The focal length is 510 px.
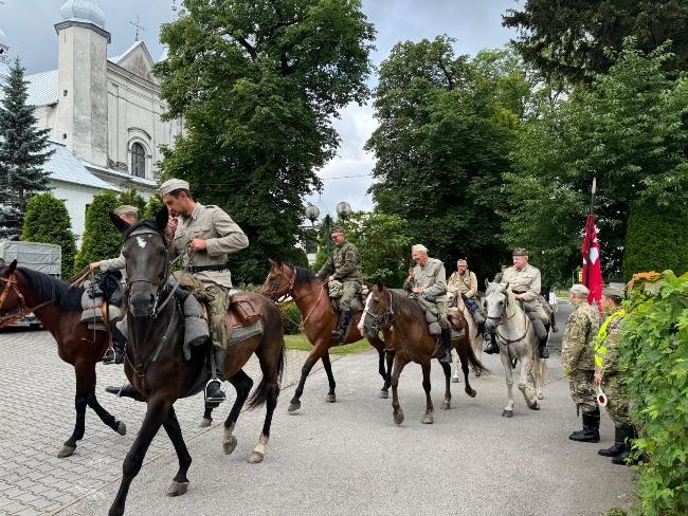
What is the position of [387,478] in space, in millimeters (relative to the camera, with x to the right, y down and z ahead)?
(470, 2360, 5492)

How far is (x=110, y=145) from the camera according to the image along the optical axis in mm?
45750

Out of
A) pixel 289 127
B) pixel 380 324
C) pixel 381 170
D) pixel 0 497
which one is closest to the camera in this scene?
pixel 0 497

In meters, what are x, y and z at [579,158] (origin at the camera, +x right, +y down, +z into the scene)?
(6.83, -2.90, 14.90)

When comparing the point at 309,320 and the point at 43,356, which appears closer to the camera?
the point at 309,320

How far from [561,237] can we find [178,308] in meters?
13.2

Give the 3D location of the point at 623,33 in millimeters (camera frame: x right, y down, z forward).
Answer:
(9122, -7329, 16734)

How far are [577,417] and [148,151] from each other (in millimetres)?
48503

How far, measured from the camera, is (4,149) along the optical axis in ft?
90.5

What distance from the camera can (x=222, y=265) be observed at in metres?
5.68

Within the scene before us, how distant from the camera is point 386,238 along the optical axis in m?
21.8

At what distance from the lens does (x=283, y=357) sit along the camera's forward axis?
6.86 metres

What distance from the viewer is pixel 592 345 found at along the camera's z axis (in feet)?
20.1

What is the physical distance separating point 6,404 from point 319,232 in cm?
1980

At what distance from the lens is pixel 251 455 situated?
6078 mm

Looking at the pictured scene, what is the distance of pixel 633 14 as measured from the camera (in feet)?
54.9

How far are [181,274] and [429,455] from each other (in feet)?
12.0

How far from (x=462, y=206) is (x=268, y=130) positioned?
36.5ft

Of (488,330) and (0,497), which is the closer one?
(0,497)

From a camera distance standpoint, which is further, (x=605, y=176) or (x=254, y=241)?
(x=254, y=241)

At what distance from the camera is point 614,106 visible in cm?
1419

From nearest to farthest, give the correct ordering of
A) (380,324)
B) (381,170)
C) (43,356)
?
(380,324), (43,356), (381,170)

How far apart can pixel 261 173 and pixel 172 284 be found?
23.3 m
